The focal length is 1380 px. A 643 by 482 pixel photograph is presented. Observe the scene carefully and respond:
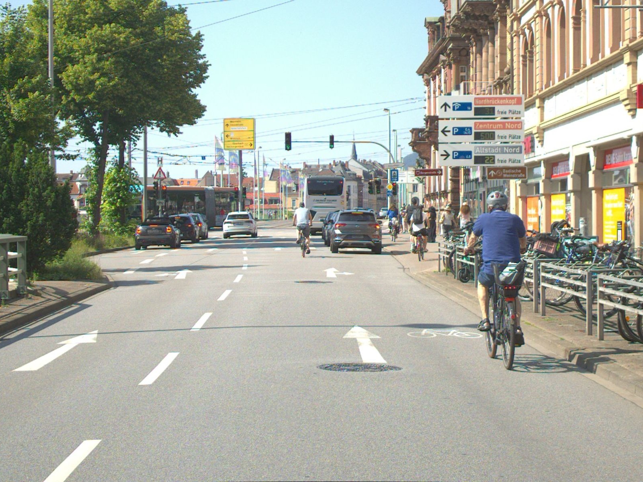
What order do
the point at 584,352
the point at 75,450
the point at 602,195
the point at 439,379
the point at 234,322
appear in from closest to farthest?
the point at 75,450 < the point at 439,379 < the point at 584,352 < the point at 234,322 < the point at 602,195

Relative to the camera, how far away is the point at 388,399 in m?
11.5

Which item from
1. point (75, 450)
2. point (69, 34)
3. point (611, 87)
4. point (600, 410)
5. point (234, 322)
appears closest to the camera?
point (75, 450)

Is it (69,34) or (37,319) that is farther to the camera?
(69,34)

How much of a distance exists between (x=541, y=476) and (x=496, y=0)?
48.4m

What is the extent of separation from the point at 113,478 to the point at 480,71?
58.9 meters

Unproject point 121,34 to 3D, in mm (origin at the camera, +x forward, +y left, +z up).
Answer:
(55495, 8060, 8281)

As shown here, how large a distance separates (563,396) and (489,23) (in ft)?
165

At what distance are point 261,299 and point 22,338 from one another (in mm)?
6182

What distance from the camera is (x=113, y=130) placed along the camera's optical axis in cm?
5904

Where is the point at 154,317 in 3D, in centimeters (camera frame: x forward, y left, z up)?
(2068, 251, -114)

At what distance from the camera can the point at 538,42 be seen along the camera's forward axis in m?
47.9

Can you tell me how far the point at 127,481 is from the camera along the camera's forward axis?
8.15m

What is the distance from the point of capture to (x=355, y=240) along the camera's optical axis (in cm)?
4899

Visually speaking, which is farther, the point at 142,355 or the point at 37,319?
the point at 37,319

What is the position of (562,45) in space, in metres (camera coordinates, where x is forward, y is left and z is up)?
(43.45, -7.62, 6.12)

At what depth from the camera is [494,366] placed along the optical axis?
14.0 meters

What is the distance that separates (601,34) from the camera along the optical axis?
1453 inches

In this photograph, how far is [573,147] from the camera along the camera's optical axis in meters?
40.1

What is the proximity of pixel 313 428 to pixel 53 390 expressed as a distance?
11.8 ft

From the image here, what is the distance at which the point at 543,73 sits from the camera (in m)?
46.6

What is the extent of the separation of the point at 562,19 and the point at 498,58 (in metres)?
15.6

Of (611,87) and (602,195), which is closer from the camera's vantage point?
(611,87)
